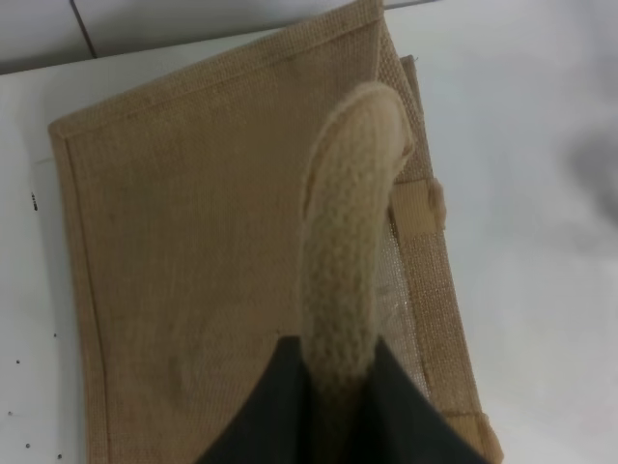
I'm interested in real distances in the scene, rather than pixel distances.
| Euclidean distance point x=572, y=169 to point x=555, y=314 | 10.4 centimetres. |
| Euclidean distance point x=31, y=292 to point x=2, y=301 | 1.8 centimetres. |
| Euclidean distance point x=98, y=47 to point x=520, y=381 | 38.9 centimetres. |
| depth of point x=572, y=169 | 41.8 centimetres. |
| closer one (point x=2, y=301, point x=98, y=47) | Point x=2, y=301. |
| depth reading for point x=555, y=314 | 39.4 centimetres. |
| depth to point x=18, y=412 | 37.4 centimetres. |
